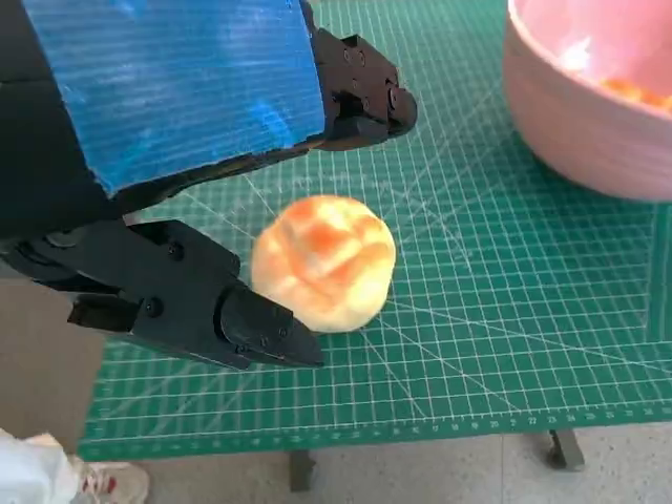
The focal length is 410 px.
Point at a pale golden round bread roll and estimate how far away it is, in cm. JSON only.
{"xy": [322, 259], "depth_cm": 19.6}
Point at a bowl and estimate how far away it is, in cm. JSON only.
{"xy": [599, 135], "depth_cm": 19.6}
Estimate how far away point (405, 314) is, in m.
0.234
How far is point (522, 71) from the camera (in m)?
0.218
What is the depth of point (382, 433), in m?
0.198
